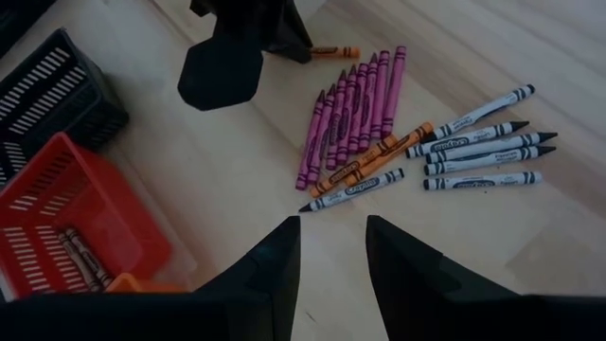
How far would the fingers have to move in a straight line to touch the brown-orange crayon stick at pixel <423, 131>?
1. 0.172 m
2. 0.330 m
1.

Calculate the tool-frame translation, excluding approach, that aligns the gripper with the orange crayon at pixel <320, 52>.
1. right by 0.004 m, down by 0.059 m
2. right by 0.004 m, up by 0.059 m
2.

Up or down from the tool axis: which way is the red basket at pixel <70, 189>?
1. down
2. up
1.

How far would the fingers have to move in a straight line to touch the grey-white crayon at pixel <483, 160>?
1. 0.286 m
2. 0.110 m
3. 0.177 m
3.

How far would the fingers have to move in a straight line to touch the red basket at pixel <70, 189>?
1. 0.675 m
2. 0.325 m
2.

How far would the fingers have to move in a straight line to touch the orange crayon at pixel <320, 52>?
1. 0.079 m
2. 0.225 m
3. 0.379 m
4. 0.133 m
2.

